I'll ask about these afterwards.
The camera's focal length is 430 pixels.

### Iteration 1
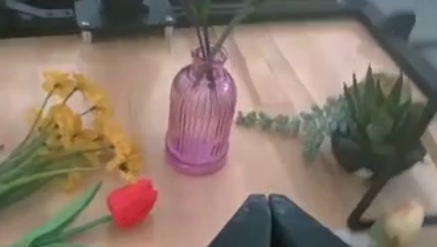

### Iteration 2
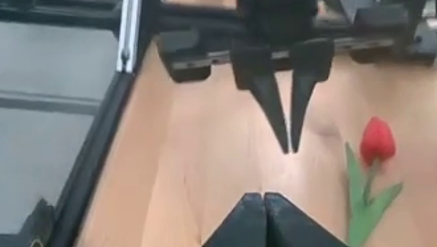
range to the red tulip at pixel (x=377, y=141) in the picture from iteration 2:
41.1cm
